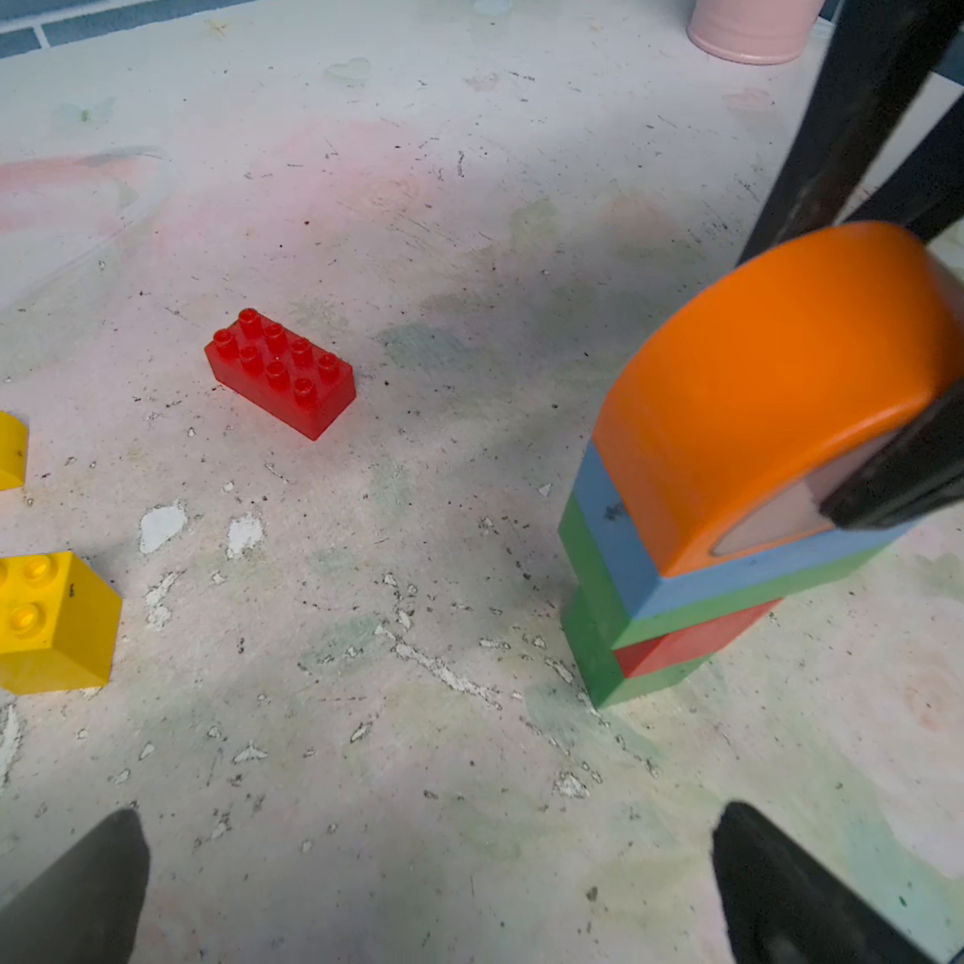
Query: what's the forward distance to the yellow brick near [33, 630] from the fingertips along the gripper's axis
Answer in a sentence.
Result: Ignoring sideways offset, the yellow brick near [33, 630] is ahead of the fingertips along the approach axis by 7.6cm.
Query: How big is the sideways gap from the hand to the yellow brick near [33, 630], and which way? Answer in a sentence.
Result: Measured left/right from the fingertips, the yellow brick near [33, 630] sits 12.0cm to the left.
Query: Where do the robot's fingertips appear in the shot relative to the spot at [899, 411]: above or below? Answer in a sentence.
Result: The robot's fingertips appear below the spot at [899, 411] in the shot.
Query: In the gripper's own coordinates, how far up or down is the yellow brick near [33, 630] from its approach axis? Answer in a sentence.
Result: The up/down move of the end effector in its own frame that lines it up with the yellow brick near [33, 630] is 2.7cm down.
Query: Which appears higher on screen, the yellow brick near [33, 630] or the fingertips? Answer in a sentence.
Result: The yellow brick near [33, 630] is higher in the picture.
